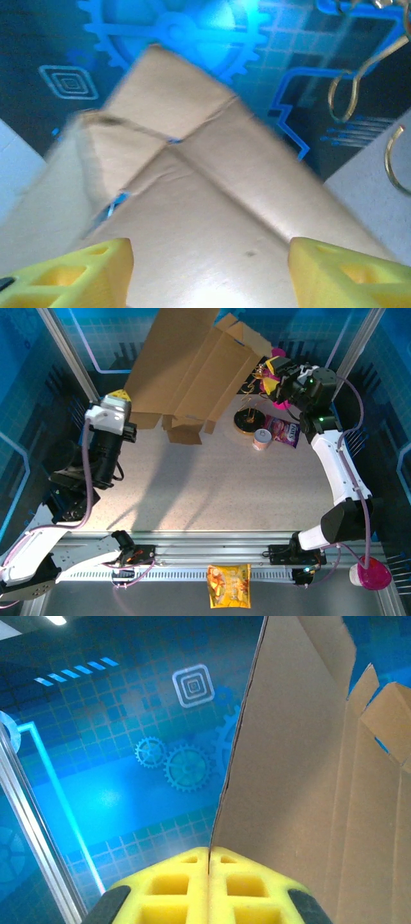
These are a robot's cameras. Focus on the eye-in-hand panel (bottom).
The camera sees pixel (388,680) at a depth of 65.3 cm.
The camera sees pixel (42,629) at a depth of 56.5 cm.
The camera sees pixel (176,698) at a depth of 62.0 cm.
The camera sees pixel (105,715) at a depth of 60.7 cm.
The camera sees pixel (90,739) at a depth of 61.2 cm.
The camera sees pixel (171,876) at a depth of 7.0 cm.
